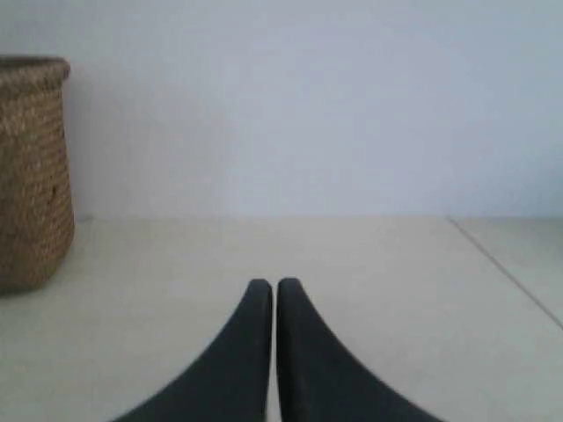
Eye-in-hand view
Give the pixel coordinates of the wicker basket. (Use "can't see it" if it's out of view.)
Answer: (33, 172)
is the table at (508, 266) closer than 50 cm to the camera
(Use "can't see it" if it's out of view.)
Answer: no
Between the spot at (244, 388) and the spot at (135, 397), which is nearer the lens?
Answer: the spot at (244, 388)
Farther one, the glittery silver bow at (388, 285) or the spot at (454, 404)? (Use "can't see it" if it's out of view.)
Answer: can't see it
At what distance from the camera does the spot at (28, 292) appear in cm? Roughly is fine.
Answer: ~51 cm
